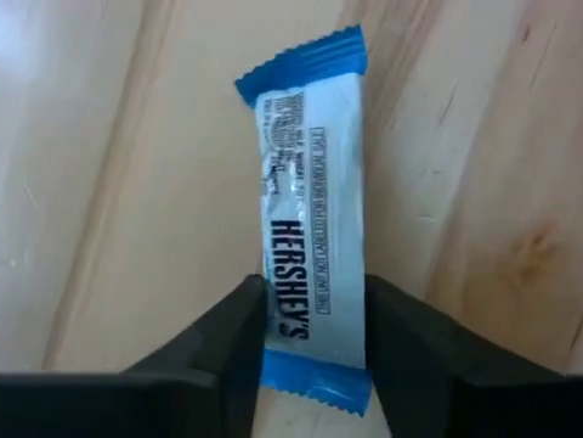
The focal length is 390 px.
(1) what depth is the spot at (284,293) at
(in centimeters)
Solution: Roughly 9.3 centimeters.
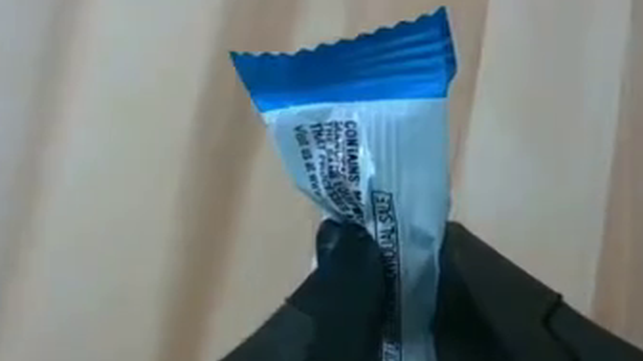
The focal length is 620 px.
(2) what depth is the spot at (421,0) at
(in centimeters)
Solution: Roughly 18.9 centimeters.
